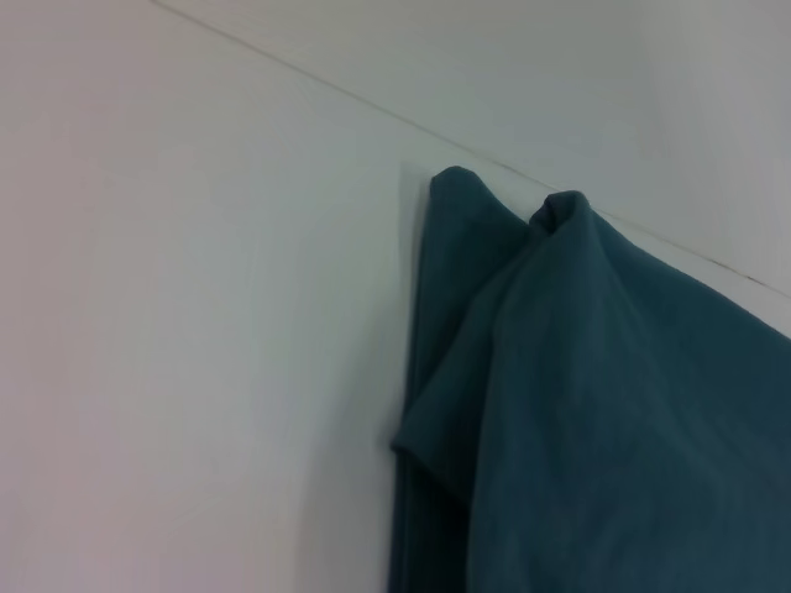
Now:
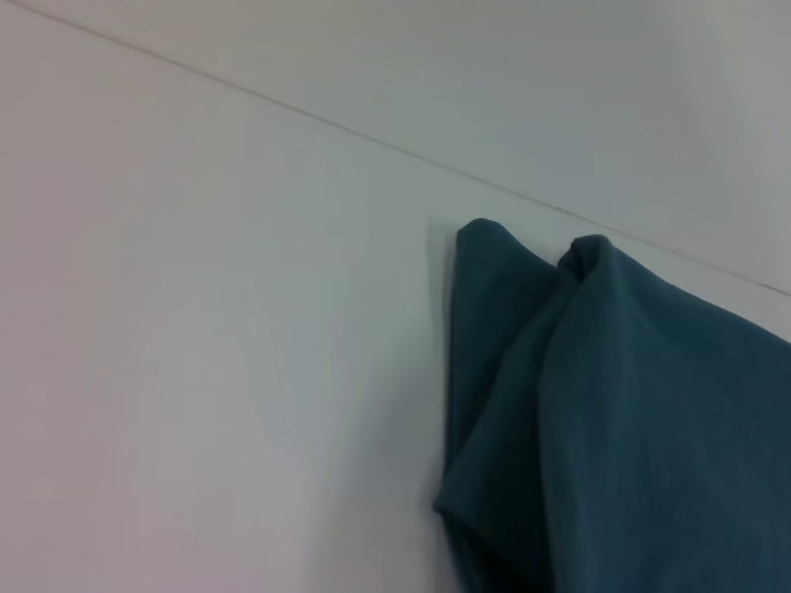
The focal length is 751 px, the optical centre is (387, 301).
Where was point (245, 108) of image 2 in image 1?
[171, 31]
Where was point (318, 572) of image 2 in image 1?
[215, 535]
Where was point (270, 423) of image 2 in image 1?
[173, 372]
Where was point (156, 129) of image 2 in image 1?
[66, 45]
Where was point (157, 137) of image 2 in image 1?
[67, 54]
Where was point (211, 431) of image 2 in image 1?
[104, 378]
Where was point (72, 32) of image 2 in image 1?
out of view
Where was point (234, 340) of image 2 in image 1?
[138, 281]
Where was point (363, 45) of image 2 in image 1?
out of view
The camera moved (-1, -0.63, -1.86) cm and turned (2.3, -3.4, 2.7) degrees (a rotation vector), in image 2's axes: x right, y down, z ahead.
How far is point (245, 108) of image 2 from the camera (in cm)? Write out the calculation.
Match in image 1: (171, 31)
Lens distortion: small
With the camera's turn undone = (171, 31) rotated by (-2.3, 3.4, -2.7) degrees = (210, 78)
Disparity in x = 210 - 245 = -35 px
Pixels from centre = 210 - 387 = -177 px
Depth = (focal length * move right - pixels from centre * move ahead) / disparity = (751 * (-1) - (-177) * (-1.86)) / (-35) = (-751 - 329.22) / (-35) = -1080.22 / (-35) = 30.9 cm
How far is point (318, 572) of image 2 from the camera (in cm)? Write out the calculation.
Match in image 1: (215, 535)
Lens distortion: small
With the camera's turn undone = (215, 535) rotated by (-2.3, 3.4, -2.7) degrees = (271, 572)
Disparity in x = 271 - 318 = -47 px
Pixels from centre = 271 - 387 = -116 px
Depth = (focal length * move right - pixels from centre * move ahead) / disparity = (751 * (-1) - (-116) * (-1.86)) / (-47) = (-751 - 215.76) / (-47) = -966.76 / (-47) = 20.6 cm
